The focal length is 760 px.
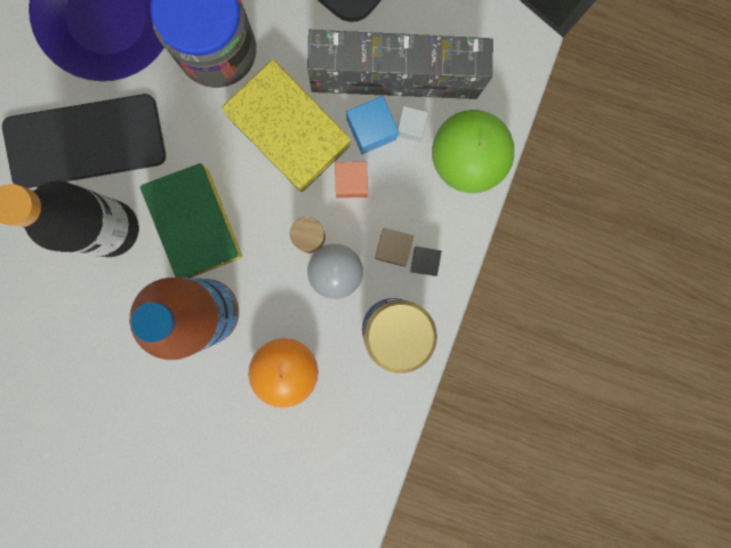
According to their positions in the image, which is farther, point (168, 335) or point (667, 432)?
point (667, 432)

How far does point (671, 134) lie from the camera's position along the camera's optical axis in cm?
152.0

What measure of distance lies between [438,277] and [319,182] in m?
0.161

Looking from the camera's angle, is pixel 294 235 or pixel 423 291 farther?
pixel 423 291

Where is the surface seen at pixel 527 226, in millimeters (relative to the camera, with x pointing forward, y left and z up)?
(1509, -325, 95)

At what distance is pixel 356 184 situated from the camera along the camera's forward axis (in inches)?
30.18

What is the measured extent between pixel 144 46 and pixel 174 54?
0.347 ft

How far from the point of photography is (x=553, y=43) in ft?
2.648

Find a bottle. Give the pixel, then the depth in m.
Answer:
(183, 316), 0.607 m

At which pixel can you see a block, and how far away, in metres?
[412, 123], 0.774 metres

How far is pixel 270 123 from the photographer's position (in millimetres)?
759

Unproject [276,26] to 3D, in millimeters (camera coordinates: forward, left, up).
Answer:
(800, 93, 260)

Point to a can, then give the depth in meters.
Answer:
(399, 335), 0.676 meters

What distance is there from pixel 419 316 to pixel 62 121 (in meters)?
0.419

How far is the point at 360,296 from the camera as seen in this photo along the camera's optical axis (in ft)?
2.618

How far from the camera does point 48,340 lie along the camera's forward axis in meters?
0.789

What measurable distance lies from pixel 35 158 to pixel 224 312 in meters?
0.269

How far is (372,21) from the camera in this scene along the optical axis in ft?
2.633

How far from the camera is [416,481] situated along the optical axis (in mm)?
1497

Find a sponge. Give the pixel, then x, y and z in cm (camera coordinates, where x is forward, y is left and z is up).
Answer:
[287, 125], at (76.0, 7.8, 14.9)

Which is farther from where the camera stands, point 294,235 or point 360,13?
point 360,13
